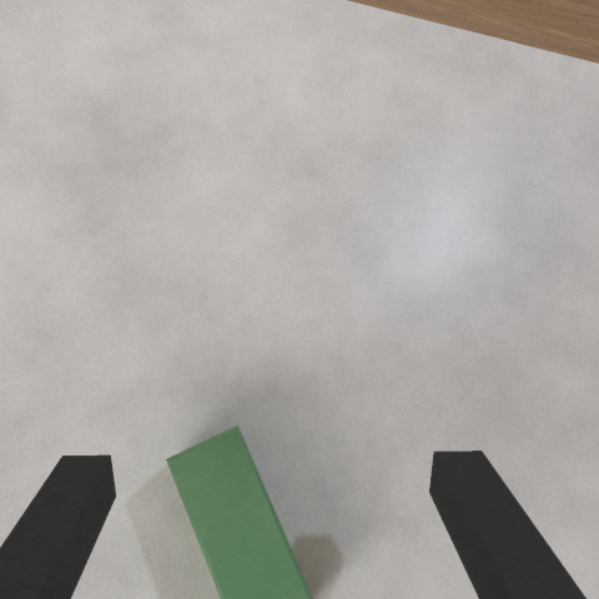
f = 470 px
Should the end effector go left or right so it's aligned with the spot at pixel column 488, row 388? right
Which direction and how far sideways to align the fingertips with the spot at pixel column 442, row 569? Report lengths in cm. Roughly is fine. right: 6 centimeters
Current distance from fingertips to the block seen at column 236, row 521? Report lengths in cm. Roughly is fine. around 2 centimeters
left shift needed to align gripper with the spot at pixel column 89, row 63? yes
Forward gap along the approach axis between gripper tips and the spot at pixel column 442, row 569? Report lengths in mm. around 22 millimeters
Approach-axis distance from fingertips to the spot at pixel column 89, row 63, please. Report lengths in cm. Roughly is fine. around 12 centimeters
